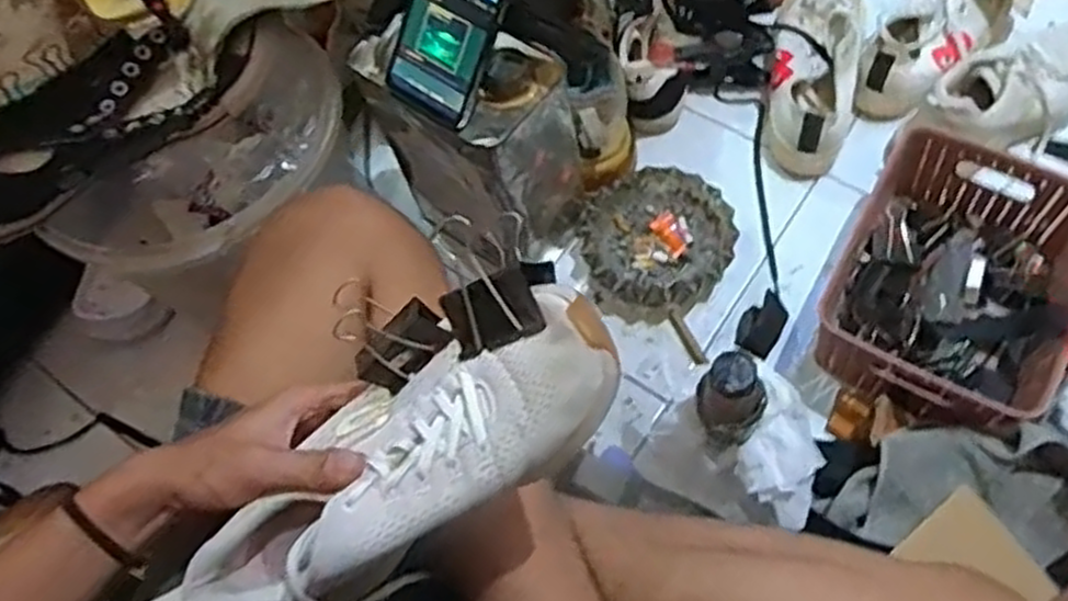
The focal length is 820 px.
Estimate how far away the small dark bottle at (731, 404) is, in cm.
59.3
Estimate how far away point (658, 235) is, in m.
0.79
